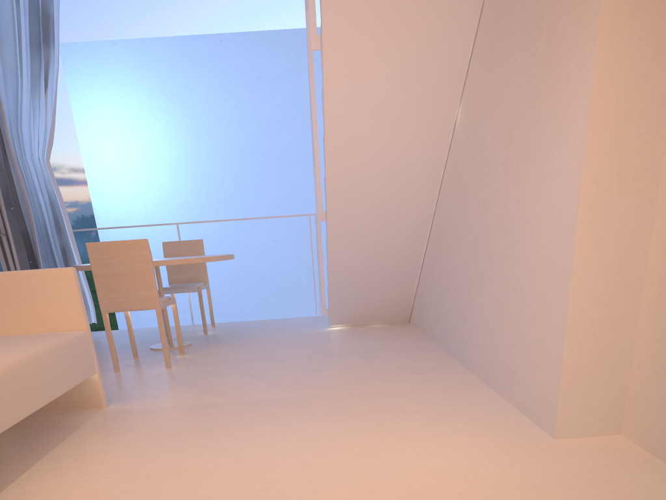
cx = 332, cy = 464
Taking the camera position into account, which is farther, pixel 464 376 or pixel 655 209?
pixel 464 376

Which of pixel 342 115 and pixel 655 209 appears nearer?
pixel 655 209

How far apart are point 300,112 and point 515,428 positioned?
828 cm

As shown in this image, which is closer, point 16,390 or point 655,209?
point 655,209

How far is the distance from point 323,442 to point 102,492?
42cm

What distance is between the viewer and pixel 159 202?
26.3 feet

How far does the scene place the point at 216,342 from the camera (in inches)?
89.4

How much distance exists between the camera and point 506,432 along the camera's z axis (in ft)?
3.46

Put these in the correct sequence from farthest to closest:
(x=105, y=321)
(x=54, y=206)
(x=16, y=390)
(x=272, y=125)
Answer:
1. (x=272, y=125)
2. (x=54, y=206)
3. (x=105, y=321)
4. (x=16, y=390)

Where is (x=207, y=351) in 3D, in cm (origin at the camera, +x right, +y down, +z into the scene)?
(-49, -44, 209)

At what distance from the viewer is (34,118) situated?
2338mm

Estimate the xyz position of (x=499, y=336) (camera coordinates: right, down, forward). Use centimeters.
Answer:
(39, -30, 126)

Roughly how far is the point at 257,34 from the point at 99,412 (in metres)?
8.23

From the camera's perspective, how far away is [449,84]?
4.52 feet

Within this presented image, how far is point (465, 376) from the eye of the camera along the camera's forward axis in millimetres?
1478

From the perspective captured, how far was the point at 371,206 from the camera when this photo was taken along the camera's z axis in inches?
69.1

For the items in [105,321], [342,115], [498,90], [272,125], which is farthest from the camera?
[272,125]

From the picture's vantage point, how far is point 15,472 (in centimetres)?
102

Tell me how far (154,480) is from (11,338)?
1.87 feet

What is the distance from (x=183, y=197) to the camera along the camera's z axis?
801cm

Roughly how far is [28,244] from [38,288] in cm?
151

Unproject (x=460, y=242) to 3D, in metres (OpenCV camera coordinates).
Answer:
(0.36, -0.64, 1.53)

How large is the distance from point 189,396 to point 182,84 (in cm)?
807
